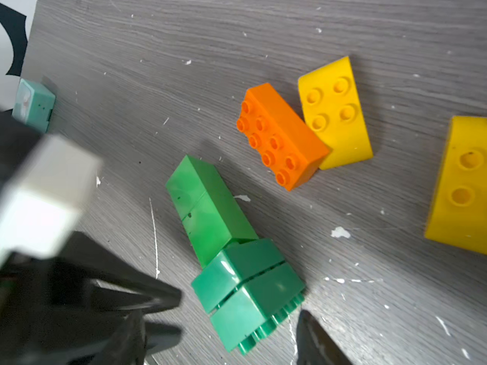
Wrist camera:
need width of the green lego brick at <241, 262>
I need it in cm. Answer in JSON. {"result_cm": 1.9}
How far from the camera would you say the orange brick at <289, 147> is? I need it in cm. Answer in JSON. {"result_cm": 15.6}
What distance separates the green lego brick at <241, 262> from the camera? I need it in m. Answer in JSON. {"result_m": 0.145}
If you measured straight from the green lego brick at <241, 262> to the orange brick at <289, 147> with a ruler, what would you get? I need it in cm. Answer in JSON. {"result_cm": 6.9}
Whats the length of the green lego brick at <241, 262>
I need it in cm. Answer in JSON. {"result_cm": 5.9}
